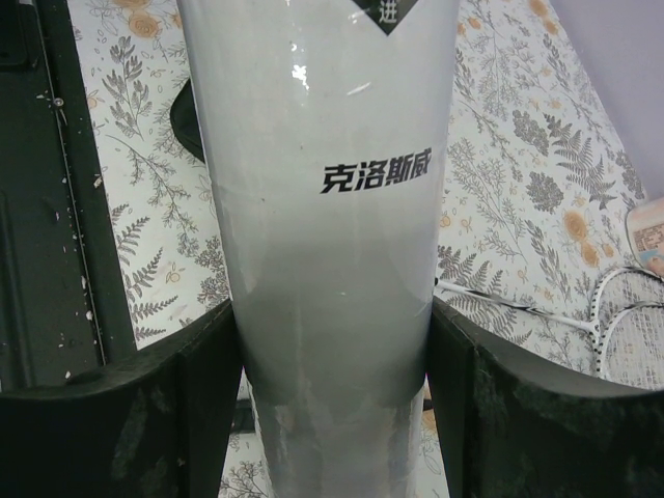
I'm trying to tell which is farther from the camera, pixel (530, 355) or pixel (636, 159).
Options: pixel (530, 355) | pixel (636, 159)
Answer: pixel (636, 159)
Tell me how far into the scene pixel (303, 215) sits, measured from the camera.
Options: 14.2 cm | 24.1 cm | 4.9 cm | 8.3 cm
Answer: 8.3 cm
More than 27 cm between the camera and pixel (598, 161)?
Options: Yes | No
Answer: Yes
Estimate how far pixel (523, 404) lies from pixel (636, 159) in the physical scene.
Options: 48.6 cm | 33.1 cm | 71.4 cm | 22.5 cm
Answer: 71.4 cm
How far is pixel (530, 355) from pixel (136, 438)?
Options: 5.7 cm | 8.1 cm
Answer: 8.1 cm
